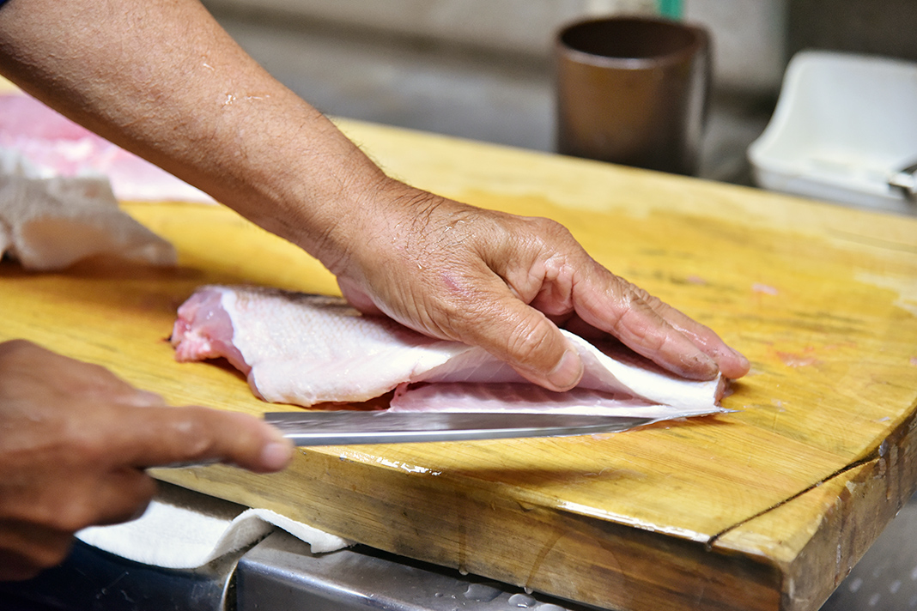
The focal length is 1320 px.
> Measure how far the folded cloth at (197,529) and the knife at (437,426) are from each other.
13.9 centimeters
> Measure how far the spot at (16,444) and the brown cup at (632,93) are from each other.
46.7 centimeters
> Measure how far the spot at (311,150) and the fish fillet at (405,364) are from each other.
11.8 centimeters
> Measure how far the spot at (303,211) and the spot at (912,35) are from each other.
49.0 centimeters
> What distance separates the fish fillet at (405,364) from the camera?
62.0 centimeters
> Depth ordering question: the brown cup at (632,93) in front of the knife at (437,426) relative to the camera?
no
